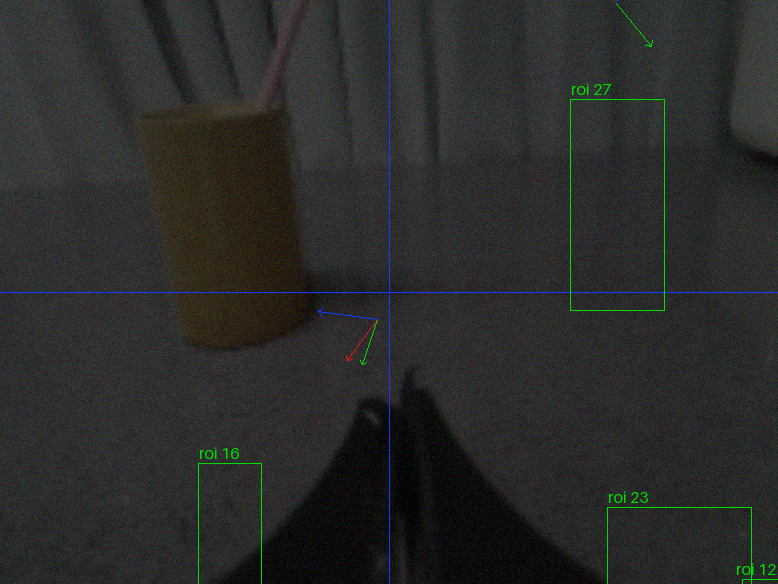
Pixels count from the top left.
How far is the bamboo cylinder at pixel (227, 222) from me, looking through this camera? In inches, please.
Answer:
12.7in
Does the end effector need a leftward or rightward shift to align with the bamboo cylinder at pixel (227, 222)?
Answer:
left
